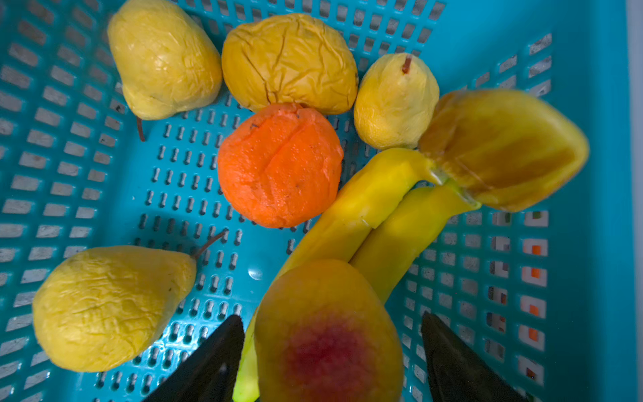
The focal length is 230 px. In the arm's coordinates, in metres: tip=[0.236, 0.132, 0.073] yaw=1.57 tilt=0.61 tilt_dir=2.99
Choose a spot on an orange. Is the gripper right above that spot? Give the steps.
Orange: at (280, 165)
Going straight down, the gripper lands at: (318, 288)
Gap right in the image ≈ -0.022 m
Gap up in the image ≈ 0.067 m
Image right, in the arm's axes = (cos(yaw), sin(yaw)) = (cos(1.57), sin(1.57)) = (0.001, 1.000)
Image up, in the arm's axes = (-sin(yaw), cos(yaw)) = (-1.000, 0.001)
Move = gap right × image right + gap up × image up = -0.022 × (0.001, 1.000) + 0.067 × (-1.000, 0.001) = (-0.067, -0.022) m
New position = tip + move = (0.236, 0.132) + (-0.067, -0.022) = (0.169, 0.110) m
Distance to move = √((-0.067)² + (-0.022)²) = 0.071 m
Lined up (within 0.02 m)? 0.071 ≥ 0.02, so no
